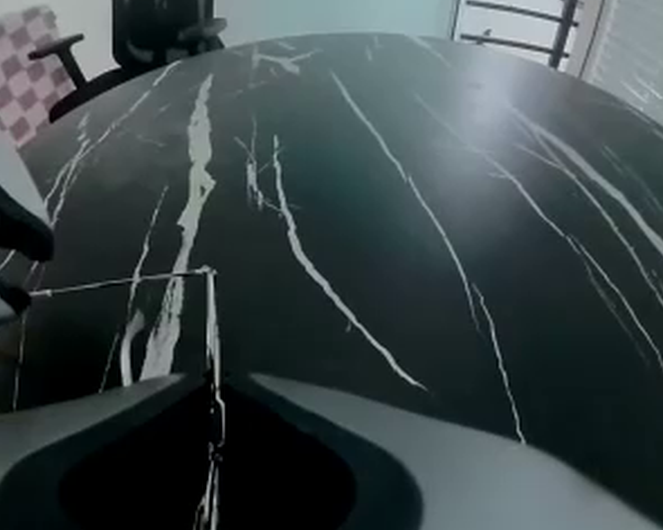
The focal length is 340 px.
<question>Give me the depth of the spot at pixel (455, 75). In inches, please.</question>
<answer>14.1 inches</answer>
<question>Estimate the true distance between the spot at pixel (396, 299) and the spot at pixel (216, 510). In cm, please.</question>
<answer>12.7 centimeters</answer>
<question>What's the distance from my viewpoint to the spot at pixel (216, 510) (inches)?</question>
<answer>5.0 inches</answer>
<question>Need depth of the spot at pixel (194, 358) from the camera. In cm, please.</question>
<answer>14.6 centimeters</answer>
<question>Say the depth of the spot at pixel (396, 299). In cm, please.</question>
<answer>17.8 centimeters</answer>
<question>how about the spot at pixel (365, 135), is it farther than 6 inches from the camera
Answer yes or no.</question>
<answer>Yes</answer>
